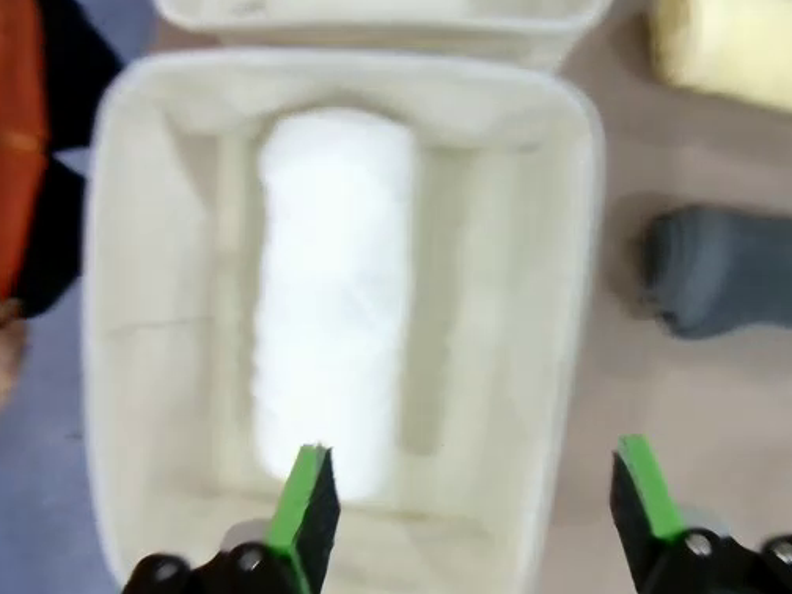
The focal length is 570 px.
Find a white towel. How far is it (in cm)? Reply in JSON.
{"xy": [333, 297], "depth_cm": 28.8}
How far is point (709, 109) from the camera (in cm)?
36.0
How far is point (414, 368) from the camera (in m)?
0.373
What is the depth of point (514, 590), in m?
0.259
